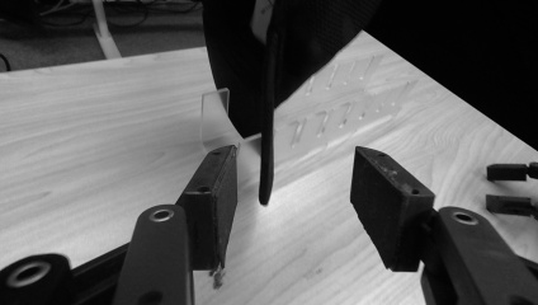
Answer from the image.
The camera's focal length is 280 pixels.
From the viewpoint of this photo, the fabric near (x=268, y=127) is 0.145 m away.
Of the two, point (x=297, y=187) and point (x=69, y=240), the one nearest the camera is point (x=69, y=240).
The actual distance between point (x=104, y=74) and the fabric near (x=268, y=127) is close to 0.291 m.
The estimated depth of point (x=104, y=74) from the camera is 0.337 m.
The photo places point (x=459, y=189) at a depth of 0.350 m.
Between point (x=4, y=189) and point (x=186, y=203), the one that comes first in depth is point (x=186, y=203).
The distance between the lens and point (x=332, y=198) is 0.295 m.
